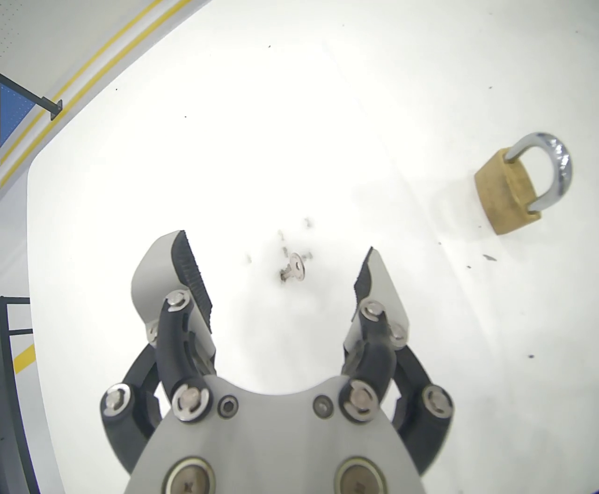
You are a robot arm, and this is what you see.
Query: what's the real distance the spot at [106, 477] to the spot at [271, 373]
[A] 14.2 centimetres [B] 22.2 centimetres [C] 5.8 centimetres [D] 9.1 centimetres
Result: B
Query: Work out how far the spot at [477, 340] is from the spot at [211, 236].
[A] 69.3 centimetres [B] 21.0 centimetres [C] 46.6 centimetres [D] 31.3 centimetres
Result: B
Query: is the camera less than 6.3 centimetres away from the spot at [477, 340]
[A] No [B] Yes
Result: A
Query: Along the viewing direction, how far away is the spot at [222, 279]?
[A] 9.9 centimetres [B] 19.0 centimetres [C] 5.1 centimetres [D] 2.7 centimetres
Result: B
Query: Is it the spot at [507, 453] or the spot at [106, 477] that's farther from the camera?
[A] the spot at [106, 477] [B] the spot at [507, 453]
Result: A
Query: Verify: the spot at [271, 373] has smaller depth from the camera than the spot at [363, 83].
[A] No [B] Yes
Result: B
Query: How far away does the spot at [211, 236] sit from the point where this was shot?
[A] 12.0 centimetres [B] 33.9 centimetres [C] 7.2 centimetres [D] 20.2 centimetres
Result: D
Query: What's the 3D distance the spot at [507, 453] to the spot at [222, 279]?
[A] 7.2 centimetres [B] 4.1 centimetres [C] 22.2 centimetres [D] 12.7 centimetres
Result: C
